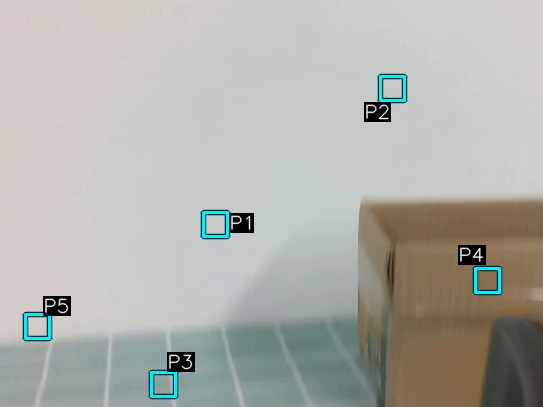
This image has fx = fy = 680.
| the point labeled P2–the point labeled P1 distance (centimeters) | 19 |
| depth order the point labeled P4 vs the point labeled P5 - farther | point labeled P5 |
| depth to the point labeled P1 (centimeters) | 60 |
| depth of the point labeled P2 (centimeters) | 59 |
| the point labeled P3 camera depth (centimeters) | 53 |
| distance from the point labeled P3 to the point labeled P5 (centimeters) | 15 |
